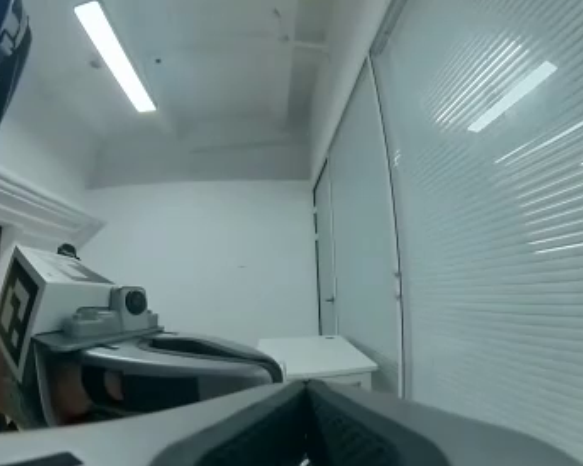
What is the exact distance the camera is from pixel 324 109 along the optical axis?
8.084 feet

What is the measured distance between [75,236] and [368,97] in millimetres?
3860

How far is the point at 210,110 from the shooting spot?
11.116ft

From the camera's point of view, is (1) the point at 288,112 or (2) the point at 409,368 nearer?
(2) the point at 409,368

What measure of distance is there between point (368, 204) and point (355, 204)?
24.4 centimetres

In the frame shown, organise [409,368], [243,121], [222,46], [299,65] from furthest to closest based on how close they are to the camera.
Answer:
[243,121] → [299,65] → [222,46] → [409,368]

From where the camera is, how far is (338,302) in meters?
2.058

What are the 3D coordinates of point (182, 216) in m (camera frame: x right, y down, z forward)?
(-1.467, -0.240, 3.326)

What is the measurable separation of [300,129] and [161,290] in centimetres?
297.6

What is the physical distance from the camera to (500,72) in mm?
491

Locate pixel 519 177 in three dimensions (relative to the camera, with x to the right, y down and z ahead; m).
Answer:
(0.531, -0.142, 0.476)

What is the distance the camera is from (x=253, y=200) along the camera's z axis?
3.414m

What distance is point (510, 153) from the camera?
19.50 inches

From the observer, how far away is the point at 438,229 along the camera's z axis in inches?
31.51

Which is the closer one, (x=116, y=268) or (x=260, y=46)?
(x=260, y=46)

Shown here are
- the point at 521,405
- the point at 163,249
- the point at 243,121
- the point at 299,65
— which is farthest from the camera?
the point at 243,121

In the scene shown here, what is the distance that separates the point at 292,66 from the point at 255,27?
71.7 cm

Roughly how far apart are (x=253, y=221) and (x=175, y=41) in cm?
225.3

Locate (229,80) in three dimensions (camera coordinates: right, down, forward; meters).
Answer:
(-0.756, -1.858, 2.879)

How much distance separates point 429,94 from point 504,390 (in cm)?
97.9

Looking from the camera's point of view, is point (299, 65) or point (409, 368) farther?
point (299, 65)

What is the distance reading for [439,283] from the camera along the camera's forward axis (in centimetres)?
77.8

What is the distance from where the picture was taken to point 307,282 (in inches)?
124.63
